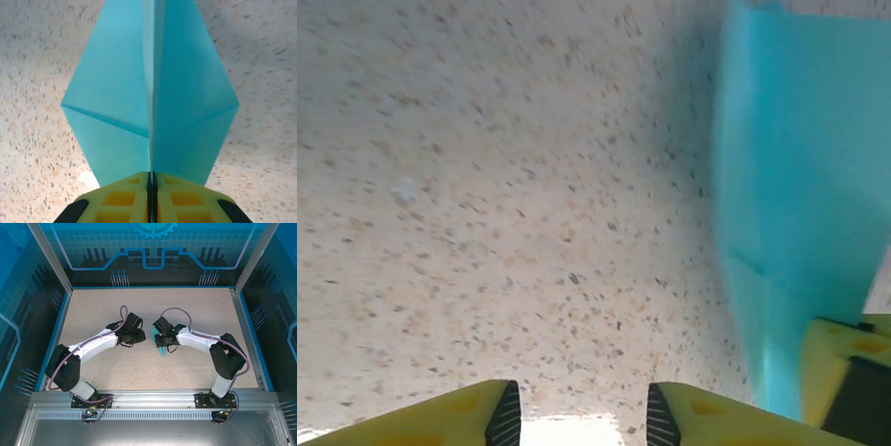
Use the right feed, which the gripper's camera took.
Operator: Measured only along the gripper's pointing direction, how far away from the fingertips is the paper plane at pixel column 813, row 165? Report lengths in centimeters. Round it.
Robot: About 10 cm.
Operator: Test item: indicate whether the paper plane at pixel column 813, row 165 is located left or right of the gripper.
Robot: Hmm, right.
